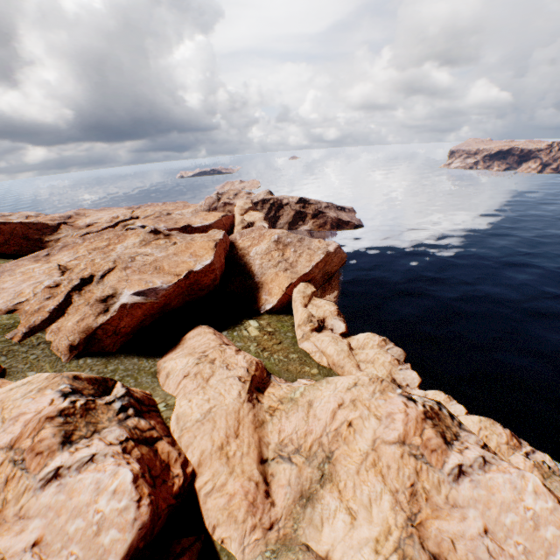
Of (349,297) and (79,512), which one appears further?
(349,297)

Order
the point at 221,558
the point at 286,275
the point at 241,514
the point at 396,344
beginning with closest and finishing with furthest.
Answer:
1. the point at 221,558
2. the point at 241,514
3. the point at 396,344
4. the point at 286,275

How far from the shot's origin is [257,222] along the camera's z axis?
3145 inches

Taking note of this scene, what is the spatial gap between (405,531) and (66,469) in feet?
66.4

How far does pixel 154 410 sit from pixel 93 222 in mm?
71547

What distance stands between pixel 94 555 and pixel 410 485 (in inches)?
738

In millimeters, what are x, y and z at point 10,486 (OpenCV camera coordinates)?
(-15555, 11964, 16188)

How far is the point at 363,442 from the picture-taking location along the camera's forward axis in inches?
808

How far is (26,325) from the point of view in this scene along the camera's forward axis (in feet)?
110

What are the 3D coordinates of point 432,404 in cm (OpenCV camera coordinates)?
(1289, 1053, 2364)

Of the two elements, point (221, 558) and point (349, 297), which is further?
point (349, 297)

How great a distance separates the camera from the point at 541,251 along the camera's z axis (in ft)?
216

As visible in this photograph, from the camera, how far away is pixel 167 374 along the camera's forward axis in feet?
97.7

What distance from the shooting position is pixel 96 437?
59.7 feet

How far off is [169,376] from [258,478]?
14.4m

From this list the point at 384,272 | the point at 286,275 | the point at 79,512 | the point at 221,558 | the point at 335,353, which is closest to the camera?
the point at 79,512

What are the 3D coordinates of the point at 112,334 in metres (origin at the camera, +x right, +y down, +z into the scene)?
(-20.03, 6.54, 33.47)

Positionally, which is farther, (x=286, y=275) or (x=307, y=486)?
(x=286, y=275)

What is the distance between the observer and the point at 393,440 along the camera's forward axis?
66.0 feet

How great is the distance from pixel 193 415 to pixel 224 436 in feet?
10.7

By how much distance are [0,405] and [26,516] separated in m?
7.98

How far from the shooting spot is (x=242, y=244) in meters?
66.9

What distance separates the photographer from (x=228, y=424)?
22.9 metres
